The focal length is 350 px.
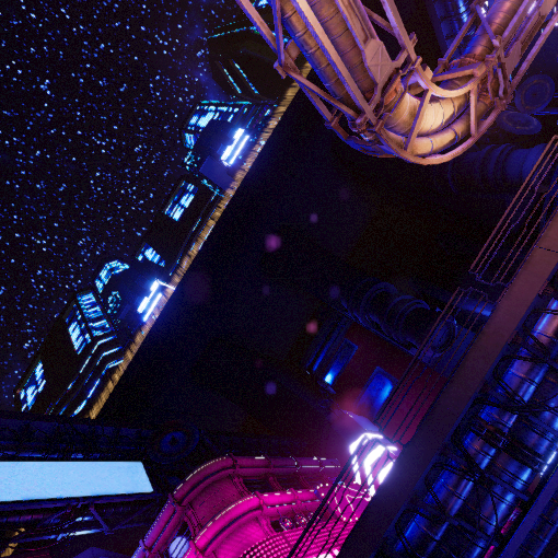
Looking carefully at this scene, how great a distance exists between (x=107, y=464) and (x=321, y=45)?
38.1 m

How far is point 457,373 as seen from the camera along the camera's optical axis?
9.26 m

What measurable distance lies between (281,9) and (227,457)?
33994mm

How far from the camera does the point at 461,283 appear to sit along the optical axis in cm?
6169

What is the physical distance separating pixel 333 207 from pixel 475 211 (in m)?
26.7

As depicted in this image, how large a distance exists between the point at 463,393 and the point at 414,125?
8.51m

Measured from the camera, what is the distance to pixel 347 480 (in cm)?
4443

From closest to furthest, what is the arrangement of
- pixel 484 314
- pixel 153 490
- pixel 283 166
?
1. pixel 153 490
2. pixel 484 314
3. pixel 283 166

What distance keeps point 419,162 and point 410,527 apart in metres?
11.6

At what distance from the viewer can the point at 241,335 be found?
70327 mm

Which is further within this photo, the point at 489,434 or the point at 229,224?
the point at 229,224

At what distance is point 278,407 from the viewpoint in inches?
2478

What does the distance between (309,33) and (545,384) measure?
37.2 feet

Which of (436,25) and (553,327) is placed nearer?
(553,327)

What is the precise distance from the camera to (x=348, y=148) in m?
65.5

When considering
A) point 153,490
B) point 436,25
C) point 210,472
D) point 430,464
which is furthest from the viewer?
point 436,25

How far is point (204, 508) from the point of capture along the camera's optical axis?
96.1 ft

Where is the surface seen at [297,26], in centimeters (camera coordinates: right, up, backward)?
(45, 600, -856)

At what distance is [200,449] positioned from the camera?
1335 inches

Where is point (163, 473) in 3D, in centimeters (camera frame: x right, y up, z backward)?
(-1201, -2040, -3657)

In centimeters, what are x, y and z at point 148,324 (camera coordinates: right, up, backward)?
(-2915, -1037, -7976)

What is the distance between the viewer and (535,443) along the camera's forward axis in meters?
9.32

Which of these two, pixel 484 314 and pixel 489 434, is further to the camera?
pixel 484 314
